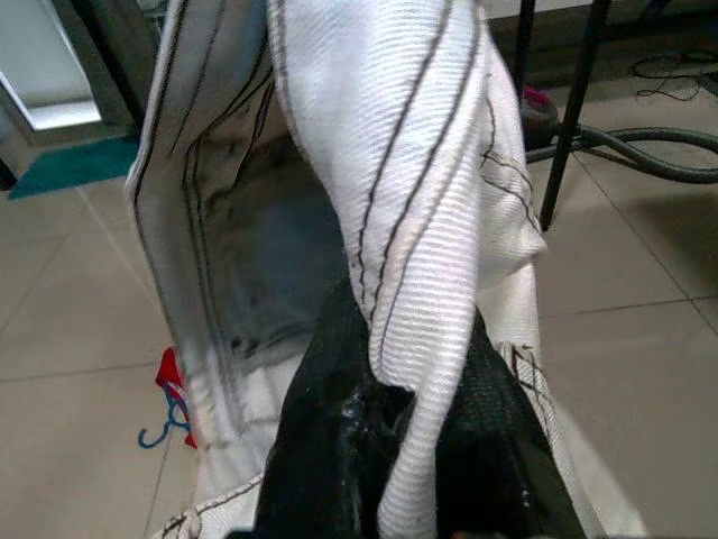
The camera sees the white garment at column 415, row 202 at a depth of 2.2 in.
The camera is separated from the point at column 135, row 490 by 30.0 in.
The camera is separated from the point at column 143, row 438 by 32.1 in.
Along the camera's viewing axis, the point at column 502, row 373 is 2.4 in out.
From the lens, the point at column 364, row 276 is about 2.4 in away.
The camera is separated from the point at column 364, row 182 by 2.3 in.
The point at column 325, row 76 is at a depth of 2.4 in.
